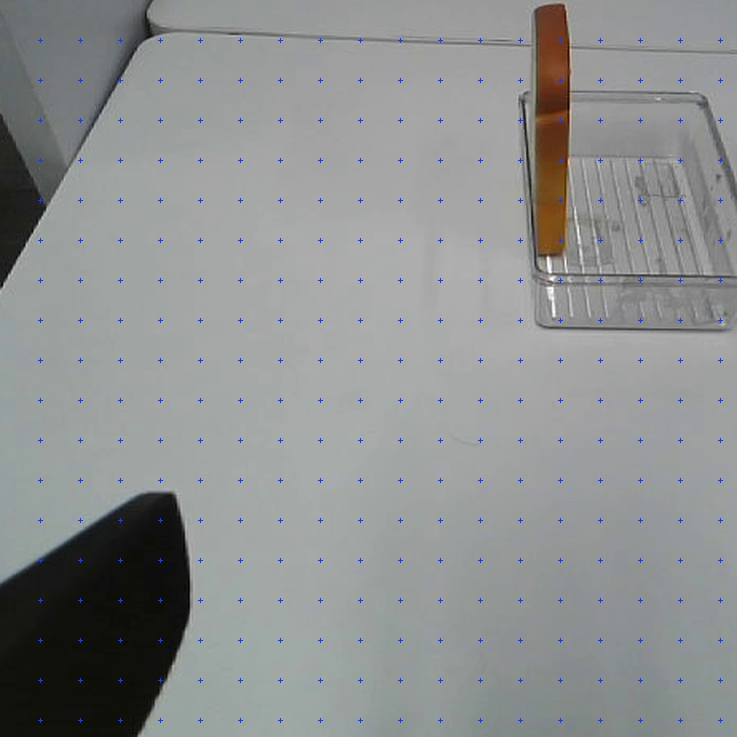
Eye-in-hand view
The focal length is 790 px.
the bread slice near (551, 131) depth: 452 mm
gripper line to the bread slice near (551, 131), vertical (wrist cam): up: 22 mm
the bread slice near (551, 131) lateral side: right
